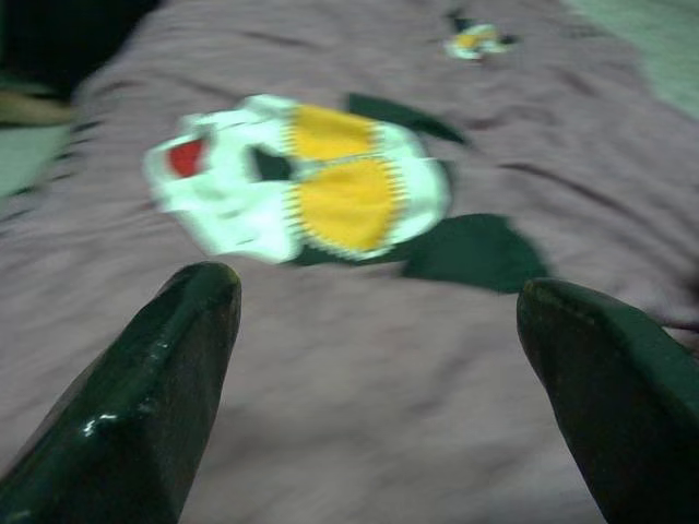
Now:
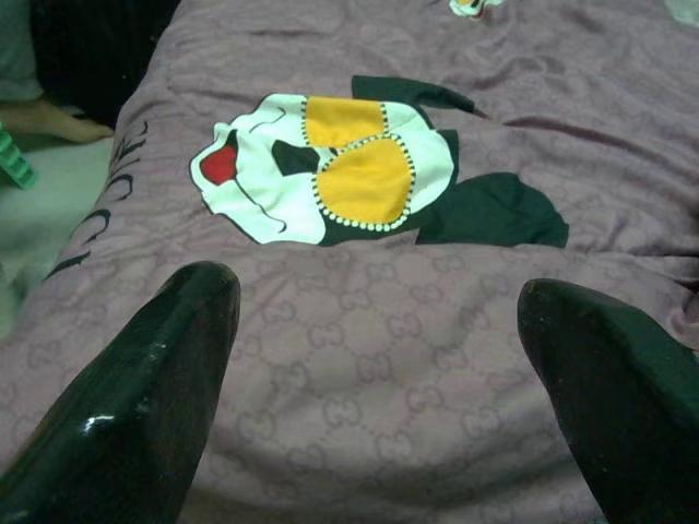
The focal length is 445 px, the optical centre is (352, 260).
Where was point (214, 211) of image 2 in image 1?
[171, 207]
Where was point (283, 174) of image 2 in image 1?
[256, 179]
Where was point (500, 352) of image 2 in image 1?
[491, 417]
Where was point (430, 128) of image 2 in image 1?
[424, 156]
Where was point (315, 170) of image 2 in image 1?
[292, 181]
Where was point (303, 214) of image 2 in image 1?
[273, 226]
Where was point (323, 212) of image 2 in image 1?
[297, 227]
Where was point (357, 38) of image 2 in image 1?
[355, 59]
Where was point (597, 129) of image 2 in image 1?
[591, 186]
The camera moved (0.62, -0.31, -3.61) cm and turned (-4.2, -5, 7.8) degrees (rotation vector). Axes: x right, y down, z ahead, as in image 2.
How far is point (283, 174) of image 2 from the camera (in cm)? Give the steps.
Match in image 1: (256, 179)
Lens distortion: small
Without the rotation = (256, 179) rotated by (4.2, 5, -7.8) degrees = (283, 158)
Disparity in y = 158 - 174 = -16 px
Pixels from centre = 158 - 260 = -102 px
Depth = (focal length * move down - pixels from centre * move ahead) / disparity = (445 * (-0.31) - (-102) * (-3.61)) / (-16) = (-137.95 - 368.22) / (-16) = -506.17 / (-16) = 31.6 cm
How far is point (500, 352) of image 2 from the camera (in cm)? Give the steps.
Match in image 1: (491, 417)
Lens distortion: small
Without the rotation = (491, 417) rotated by (4.2, 5, -7.8) degrees = (550, 363)
Disparity in x = 550 - 500 = 50 px
Pixels from centre = 550 - 352 = 198 px
Depth = (focal length * move right - pixels from centre * move ahead) / disparity = (445 * 0.62 - 198 * (-3.61)) / 50 = (275.9 - (-714.78)) / 50 = 990.68 / 50 = 19.8 cm
